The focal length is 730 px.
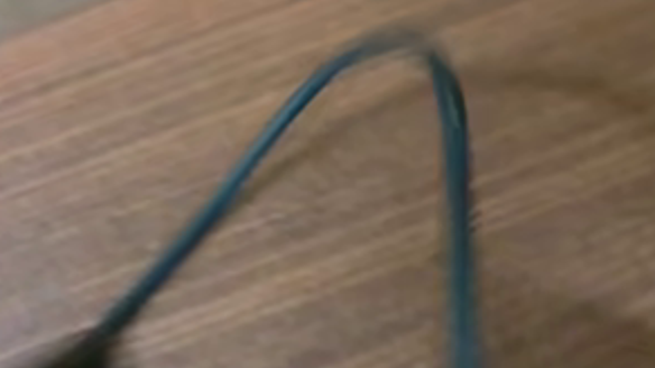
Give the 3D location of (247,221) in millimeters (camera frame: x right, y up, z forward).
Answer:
(-19, -9, 187)

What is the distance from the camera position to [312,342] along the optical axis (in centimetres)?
16.8

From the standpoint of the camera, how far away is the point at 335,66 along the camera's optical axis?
0.20 meters

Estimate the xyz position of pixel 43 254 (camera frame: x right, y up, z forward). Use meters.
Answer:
(-0.070, -0.017, 0.195)

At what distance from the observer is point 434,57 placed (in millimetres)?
199

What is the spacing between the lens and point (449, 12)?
206mm

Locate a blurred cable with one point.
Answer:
(449, 155)

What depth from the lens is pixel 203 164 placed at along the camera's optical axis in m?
0.20

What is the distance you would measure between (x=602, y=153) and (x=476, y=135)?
3.2 centimetres

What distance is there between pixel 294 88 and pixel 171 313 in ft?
0.22

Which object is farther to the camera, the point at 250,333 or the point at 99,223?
the point at 99,223

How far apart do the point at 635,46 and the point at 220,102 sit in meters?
0.12

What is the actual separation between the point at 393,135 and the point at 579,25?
0.202 ft

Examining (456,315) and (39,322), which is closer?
(456,315)

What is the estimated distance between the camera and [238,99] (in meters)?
0.21

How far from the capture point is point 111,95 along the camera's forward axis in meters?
0.22

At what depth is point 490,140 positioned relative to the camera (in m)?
0.18
